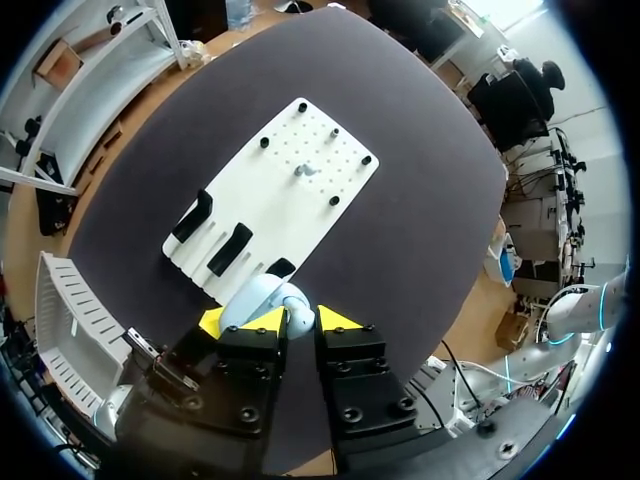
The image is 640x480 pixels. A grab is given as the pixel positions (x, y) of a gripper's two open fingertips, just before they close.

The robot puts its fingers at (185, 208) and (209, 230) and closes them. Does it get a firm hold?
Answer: Yes

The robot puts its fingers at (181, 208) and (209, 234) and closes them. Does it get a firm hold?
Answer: Yes

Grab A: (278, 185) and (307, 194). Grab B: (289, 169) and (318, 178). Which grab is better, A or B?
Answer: B

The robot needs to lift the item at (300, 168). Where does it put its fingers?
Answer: [[283, 183], [324, 163]]

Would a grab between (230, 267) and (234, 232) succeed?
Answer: No

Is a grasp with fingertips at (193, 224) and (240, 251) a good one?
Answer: No

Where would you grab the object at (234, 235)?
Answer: [[219, 238], [245, 261]]

